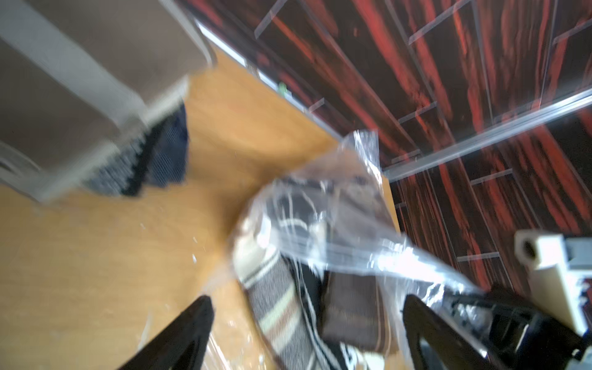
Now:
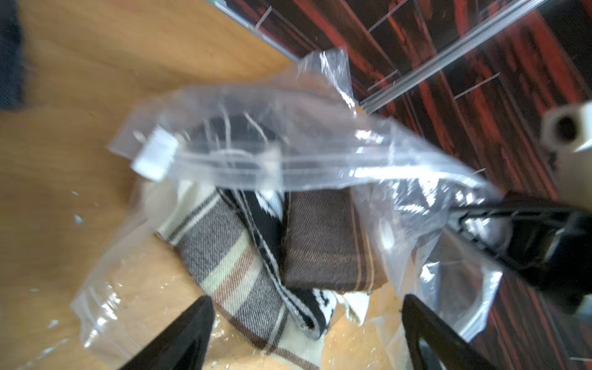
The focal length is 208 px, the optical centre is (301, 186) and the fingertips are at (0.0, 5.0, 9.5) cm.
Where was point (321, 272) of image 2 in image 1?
[350, 330]
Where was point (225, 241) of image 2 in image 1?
[279, 290]
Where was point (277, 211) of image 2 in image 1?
[320, 272]
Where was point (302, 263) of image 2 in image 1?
[337, 319]
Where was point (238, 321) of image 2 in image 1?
[281, 360]
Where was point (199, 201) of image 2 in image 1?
[268, 256]
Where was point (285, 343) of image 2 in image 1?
out of view
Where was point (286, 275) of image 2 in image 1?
[323, 327]
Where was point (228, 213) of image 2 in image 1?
[284, 267]
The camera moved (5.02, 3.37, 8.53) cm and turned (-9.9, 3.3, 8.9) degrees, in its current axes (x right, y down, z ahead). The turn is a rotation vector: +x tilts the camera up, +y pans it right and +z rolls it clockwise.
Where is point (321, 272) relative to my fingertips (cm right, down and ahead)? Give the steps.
In image 1: (350, 330)
Lens distortion: small
Without the rotation = (350, 330) rotated by (9.9, -3.3, -8.9) degrees = (350, 274)
Parallax in x = 350 - 321 = 29 px
Pixels from centre = 350 - 301 = 49 px
Depth = (focal length * move right - pixels from centre * move ahead) / parallax = (208 * 5.02 - 49 * 8.53) / 29 = (1044.16 - 417.97) / 29 = 626.19 / 29 = 21.6 cm
Right of the camera ~ 2.1 cm
Down from the camera ~ 8.4 cm
From the fingertips = (right, down, depth) - fingertips = (2.1, 8.4, 21.6) - (0.0, 5.0, 9.5) = (2.1, 3.4, 12.1) cm
Would the fingertips close on that exact spot? no
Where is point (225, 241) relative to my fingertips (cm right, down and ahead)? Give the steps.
In image 1: (279, 290)
Lens distortion: small
Without the rotation = (279, 290) rotated by (9.9, -3.3, -8.9) degrees = (281, 252)
Parallax in x = 281 - 225 = 56 px
Pixels from centre = 281 - 301 = -20 px
Depth = (focal length * move right - pixels from centre * move ahead) / parallax = (208 * 5.02 - (-20) * 8.53) / 56 = (1044.16 - (-170.6)) / 56 = 1214.76 / 56 = 21.7 cm
Right of the camera ~ -8.0 cm
Down from the camera ~ 5.4 cm
From the fingertips = (right, down, depth) - fingertips = (-8.0, 5.4, 21.7) - (0.0, 5.0, 9.5) = (-8.0, 0.4, 12.2) cm
Would the fingertips close on that exact spot? no
